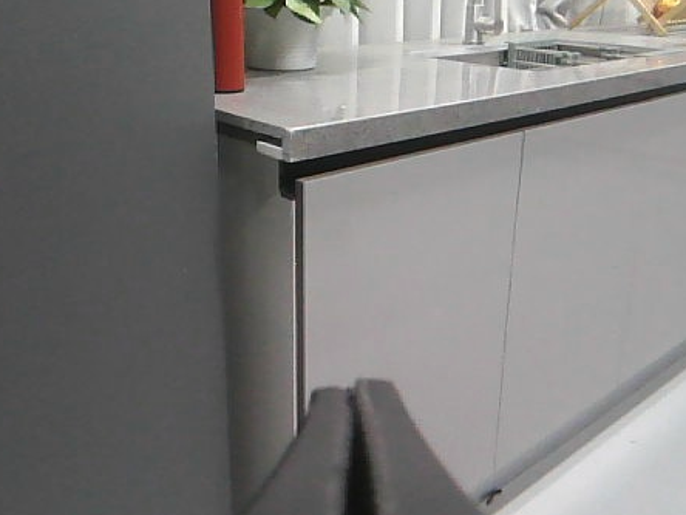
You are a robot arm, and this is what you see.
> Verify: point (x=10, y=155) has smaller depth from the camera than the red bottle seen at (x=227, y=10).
yes
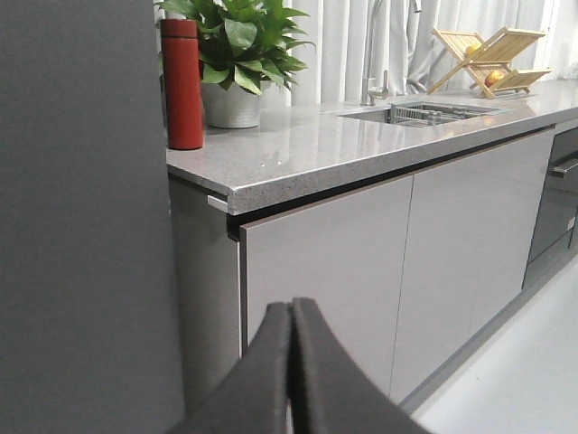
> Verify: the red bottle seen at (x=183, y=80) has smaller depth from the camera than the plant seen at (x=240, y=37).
yes
